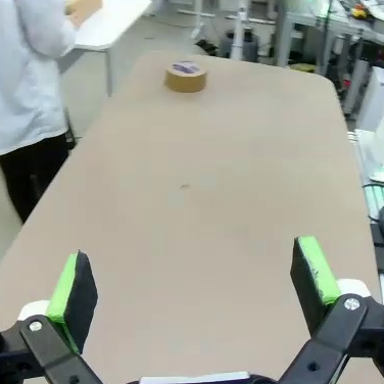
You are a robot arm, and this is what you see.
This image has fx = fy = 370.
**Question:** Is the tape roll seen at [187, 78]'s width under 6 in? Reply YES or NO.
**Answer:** YES

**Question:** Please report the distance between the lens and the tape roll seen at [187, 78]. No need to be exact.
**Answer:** 92 cm

